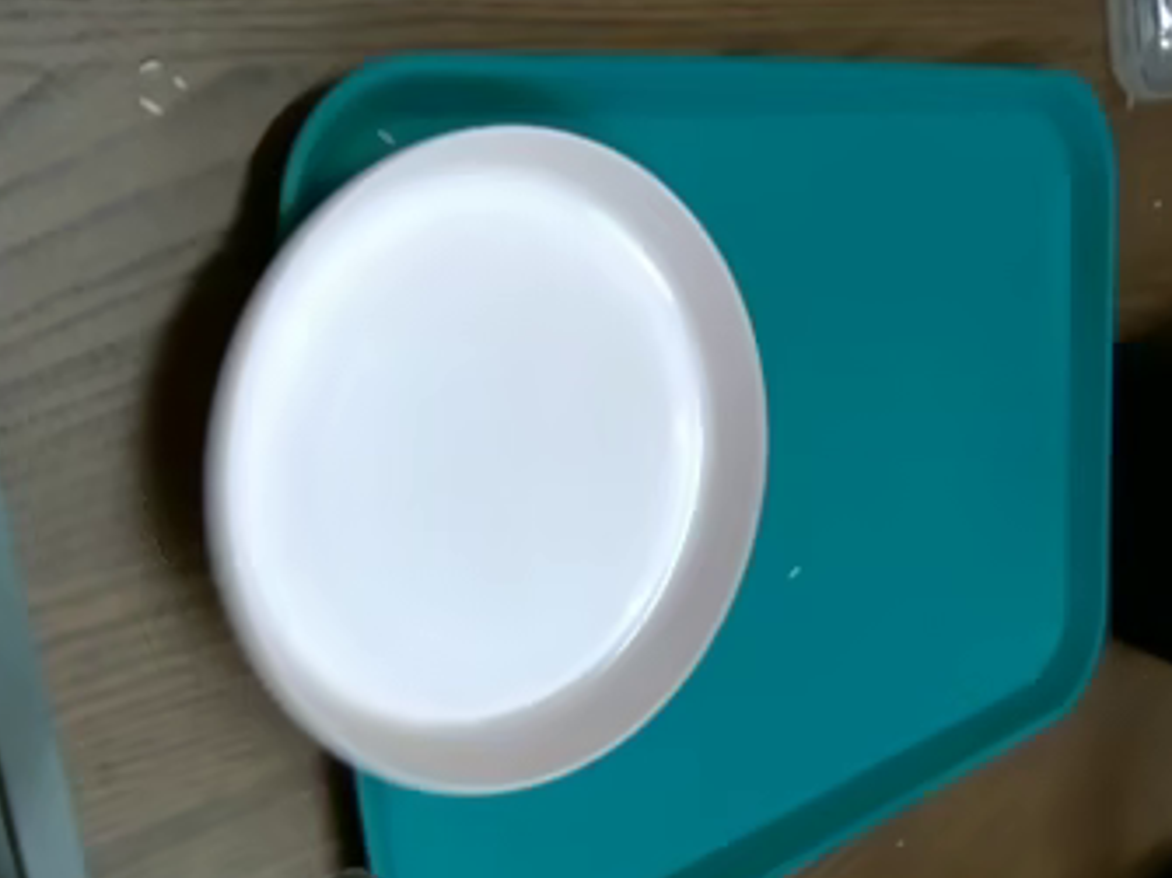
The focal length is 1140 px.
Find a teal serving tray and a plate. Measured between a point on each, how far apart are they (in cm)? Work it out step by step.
Teal serving tray: pixel (893, 190), depth: about 45.3 cm
Plate: pixel (491, 425), depth: about 33.4 cm
Difference across the image: about 18.3 cm
Depth difference = 45.3 - 33.4 = 11.9 cm
Distance = sqrt(difference across the image^2 + depth difference^2) = sqrt(18.3^2 + 11.9^2) = 21.8 cm
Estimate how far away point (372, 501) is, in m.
0.317
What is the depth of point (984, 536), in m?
0.527
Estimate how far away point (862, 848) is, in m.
0.507
